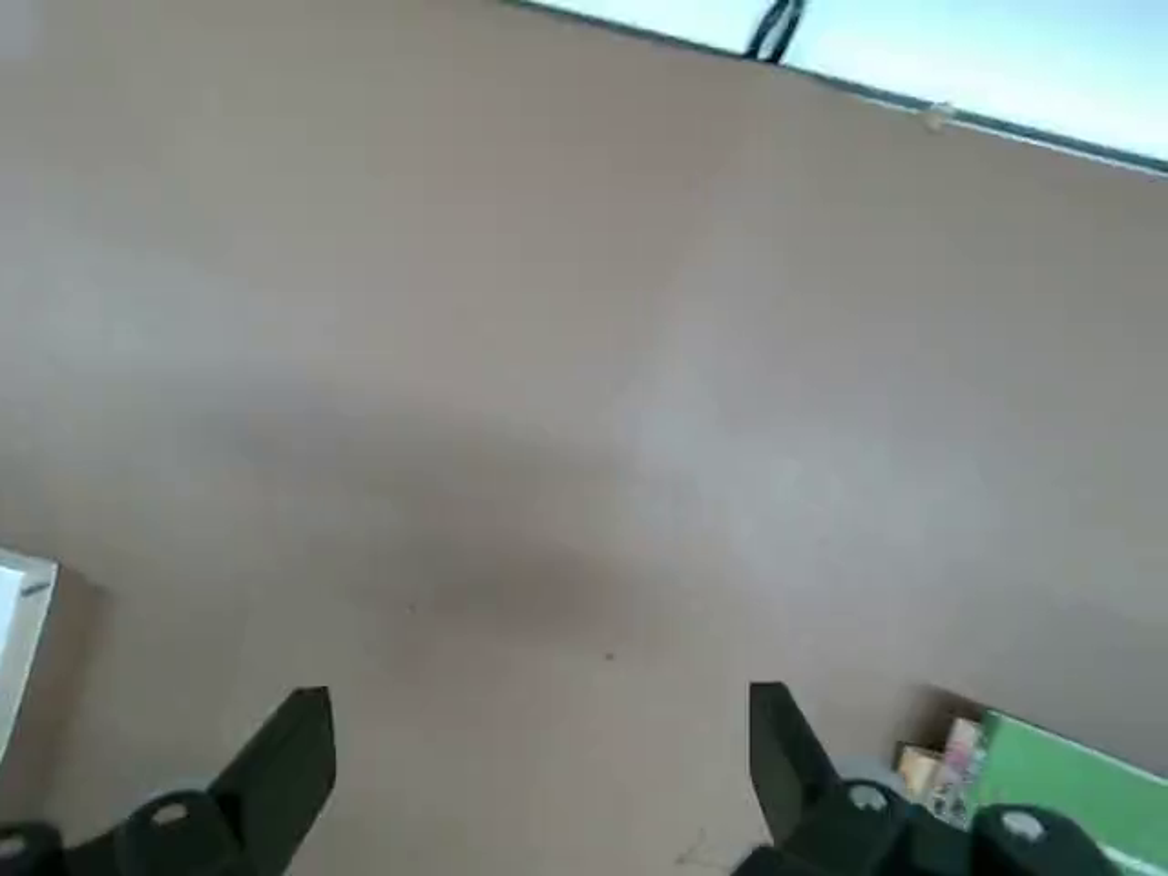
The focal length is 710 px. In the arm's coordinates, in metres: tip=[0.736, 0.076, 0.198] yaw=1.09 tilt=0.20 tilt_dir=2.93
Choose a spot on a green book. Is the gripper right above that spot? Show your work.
Green book: pixel (1117, 802)
Where the gripper would land: (591, 582)
Offset right in the image: about 0.221 m
Offset up in the image: about -0.086 m
Image right, in the arm's axes = (cos(yaw), sin(yaw)) = (cos(1.09), sin(1.09)) = (0.462, 0.887)
Image up, in the arm's axes = (-sin(yaw), cos(yaw)) = (-0.887, 0.462)
Move = offset right * image right + offset up * image up = 0.221 * (0.462, 0.887) + (-0.086) * (-0.887, 0.462) = (0.178, 0.156) m
New position = tip + move = (0.736, 0.076) + (0.178, 0.156) = (0.914, 0.232) m
Length of the move = sqrt(0.178^2 + 0.156^2) = 0.237 m
Lined up (within 0.02 m)? 0.237 >= 0.02, so no
